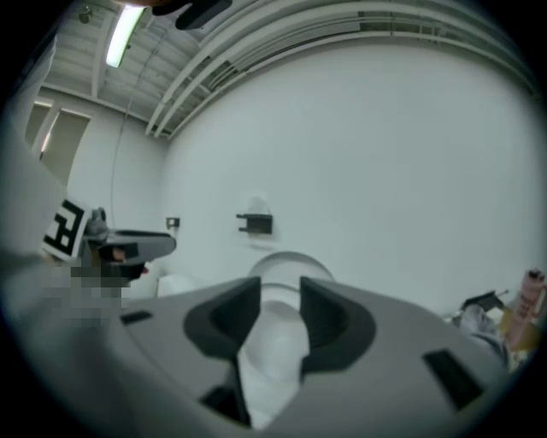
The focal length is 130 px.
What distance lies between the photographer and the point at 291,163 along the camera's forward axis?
25.06 inches

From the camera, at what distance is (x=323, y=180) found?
0.56 m

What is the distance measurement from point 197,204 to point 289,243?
2.946 ft

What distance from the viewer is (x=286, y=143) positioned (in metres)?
0.66

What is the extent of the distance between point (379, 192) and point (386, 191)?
3.0cm

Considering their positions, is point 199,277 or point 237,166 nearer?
point 237,166

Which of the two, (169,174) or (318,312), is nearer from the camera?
(318,312)

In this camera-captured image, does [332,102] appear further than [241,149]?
No

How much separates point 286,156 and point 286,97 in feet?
1.64

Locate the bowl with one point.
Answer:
[275,346]

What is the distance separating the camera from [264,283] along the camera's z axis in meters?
0.42

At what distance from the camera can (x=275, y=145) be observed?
0.69 meters

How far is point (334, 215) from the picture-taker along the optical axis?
20.51 inches

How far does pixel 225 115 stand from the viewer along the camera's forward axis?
100.7 centimetres

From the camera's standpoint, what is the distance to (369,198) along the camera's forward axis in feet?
1.50

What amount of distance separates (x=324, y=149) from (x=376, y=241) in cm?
47.6

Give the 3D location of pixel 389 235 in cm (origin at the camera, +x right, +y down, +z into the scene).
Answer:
(44.5, 7.8, 40.9)

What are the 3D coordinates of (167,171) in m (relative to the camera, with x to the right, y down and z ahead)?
(-1.821, -0.737, 1.687)
